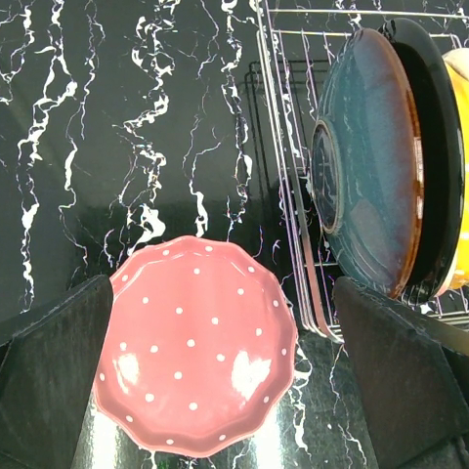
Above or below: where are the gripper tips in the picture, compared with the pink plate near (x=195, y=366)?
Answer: above
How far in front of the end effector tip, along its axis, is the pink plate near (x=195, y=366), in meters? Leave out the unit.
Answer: 0.057
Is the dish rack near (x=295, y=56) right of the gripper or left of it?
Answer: right
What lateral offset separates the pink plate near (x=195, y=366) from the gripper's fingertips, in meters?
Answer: 0.032 left
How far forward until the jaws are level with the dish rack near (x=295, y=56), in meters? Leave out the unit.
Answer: 0.424
